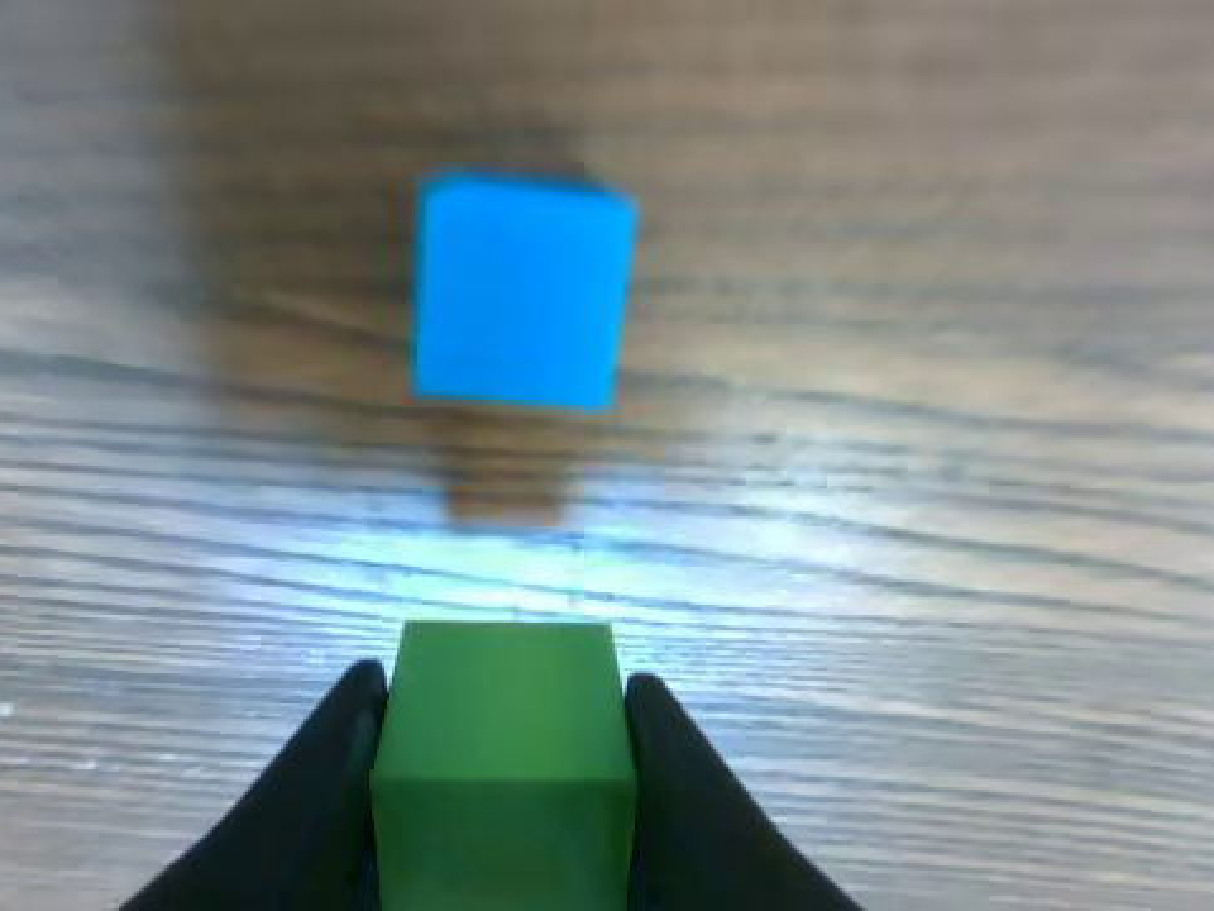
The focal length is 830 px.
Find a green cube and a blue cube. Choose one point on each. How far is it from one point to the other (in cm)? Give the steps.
Green cube: at (504, 775), depth ≈ 8.0 cm
Blue cube: at (522, 287), depth ≈ 10.8 cm
Gap across the image ≈ 5.3 cm
Depth gap = 10.8 - 8.0 = 2.8 cm
Distance = √(gap across the image² + depth gap²) = √(5.3² + 2.8²) = 6.0 cm
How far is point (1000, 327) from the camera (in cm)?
13.2
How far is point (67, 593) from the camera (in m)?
0.151
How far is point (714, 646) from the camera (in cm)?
15.5
